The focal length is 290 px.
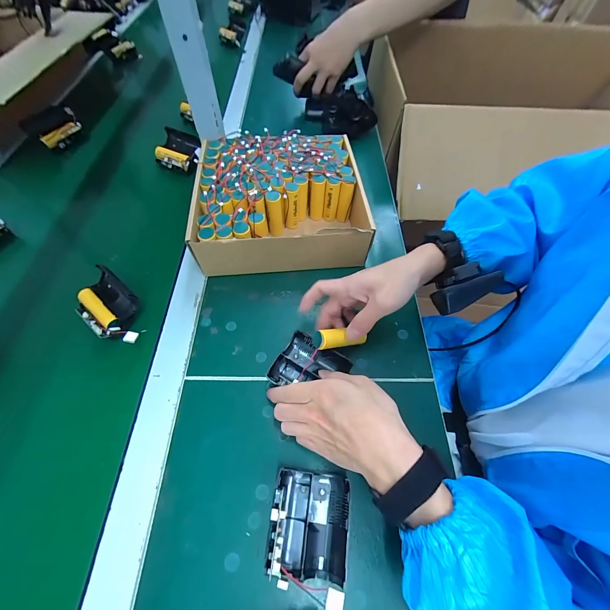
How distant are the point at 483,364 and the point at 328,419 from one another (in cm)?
18.6

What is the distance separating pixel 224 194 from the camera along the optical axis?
0.401 meters

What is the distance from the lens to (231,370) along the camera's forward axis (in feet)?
1.137

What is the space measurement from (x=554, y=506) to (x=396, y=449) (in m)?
0.113

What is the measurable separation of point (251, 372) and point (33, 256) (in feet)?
1.477

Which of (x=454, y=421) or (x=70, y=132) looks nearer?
(x=454, y=421)

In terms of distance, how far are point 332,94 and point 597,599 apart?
0.792 meters

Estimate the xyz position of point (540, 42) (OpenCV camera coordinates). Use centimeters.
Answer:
(66.4, -74.0, 81.1)

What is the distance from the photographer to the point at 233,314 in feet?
1.266

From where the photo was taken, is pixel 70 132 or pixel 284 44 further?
pixel 284 44

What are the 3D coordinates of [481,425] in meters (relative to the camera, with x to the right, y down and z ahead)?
(0.180, 0.123, 0.293)

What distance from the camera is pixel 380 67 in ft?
2.306

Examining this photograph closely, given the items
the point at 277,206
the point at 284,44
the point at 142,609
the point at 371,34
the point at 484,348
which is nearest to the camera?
the point at 142,609

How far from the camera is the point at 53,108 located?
58.1 centimetres

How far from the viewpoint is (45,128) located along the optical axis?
0.593 meters

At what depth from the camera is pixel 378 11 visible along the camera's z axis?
534 millimetres

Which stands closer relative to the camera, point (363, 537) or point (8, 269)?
point (363, 537)

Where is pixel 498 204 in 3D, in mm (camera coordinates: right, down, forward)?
(223, -115, 330)

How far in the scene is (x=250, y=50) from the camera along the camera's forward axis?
2.943 feet

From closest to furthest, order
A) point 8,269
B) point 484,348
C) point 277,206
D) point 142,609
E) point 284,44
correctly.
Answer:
point 142,609 < point 484,348 < point 277,206 < point 8,269 < point 284,44

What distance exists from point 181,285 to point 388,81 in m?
0.778

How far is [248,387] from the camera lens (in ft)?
1.107

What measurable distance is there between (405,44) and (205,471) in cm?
88.8
